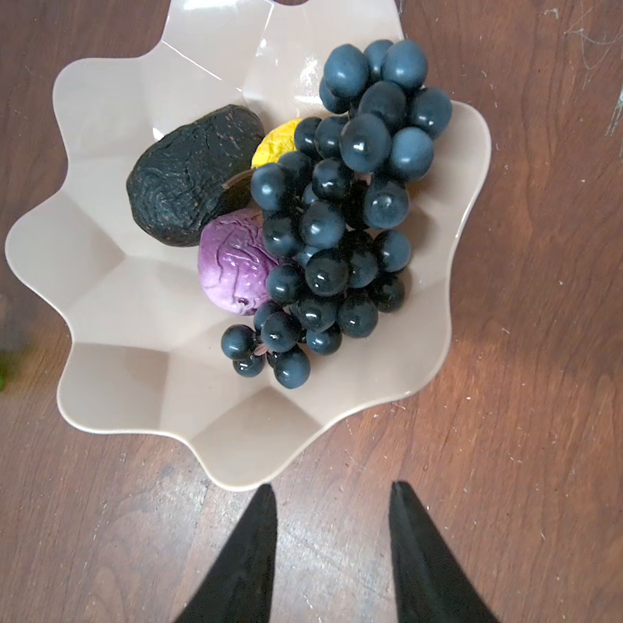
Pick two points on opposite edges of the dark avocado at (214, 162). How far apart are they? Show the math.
True size ≈ 8.9 cm
Opposite edges: (137, 225), (261, 124)
Apparent size = √((261 − 137)² + (225 − 124)²) = 160 px
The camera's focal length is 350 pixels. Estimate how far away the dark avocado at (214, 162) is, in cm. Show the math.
Depth = focal length × true size / apparent size = 350 × 8.9 / 160 = 19.5 cm
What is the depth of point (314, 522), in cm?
21.4
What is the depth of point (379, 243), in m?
0.155
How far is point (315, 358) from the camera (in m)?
0.194
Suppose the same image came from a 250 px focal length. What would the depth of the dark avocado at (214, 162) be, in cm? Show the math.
Depth = focal length × true size / apparent size = 250 × 8.9 / 160 = 13.9 cm
